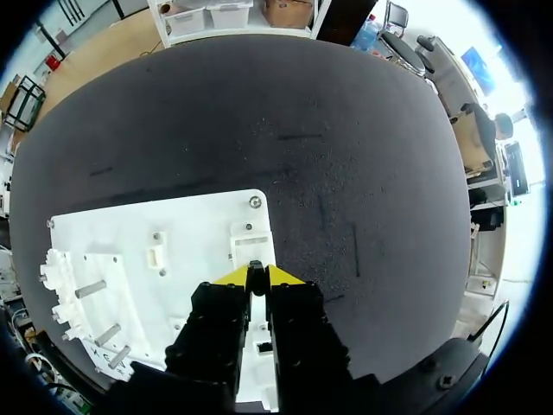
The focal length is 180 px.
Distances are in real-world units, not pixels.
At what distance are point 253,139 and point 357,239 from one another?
0.443 feet

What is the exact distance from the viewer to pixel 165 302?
125 mm

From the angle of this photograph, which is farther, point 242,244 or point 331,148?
point 331,148

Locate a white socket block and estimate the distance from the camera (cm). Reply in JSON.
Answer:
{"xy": [251, 245], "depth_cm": 11.9}

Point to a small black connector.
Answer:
(256, 266)

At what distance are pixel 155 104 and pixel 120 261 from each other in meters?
0.161

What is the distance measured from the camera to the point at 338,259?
0.155 meters

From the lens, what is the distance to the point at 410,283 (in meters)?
0.164

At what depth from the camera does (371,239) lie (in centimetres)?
16.1

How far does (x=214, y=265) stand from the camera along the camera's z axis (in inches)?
5.28

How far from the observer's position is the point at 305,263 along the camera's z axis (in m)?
0.151

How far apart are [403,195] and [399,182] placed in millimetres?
16

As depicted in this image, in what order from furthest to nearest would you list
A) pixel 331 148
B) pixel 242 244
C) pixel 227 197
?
pixel 331 148, pixel 227 197, pixel 242 244

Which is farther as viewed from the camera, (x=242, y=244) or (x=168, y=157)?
(x=168, y=157)

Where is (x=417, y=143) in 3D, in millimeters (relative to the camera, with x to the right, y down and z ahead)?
(217, -85, 185)

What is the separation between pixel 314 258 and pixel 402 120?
224 mm

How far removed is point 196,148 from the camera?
15.0 cm

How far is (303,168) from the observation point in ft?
0.522

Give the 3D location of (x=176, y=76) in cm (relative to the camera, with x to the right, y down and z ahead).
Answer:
(-10.3, -14.4, 15.4)
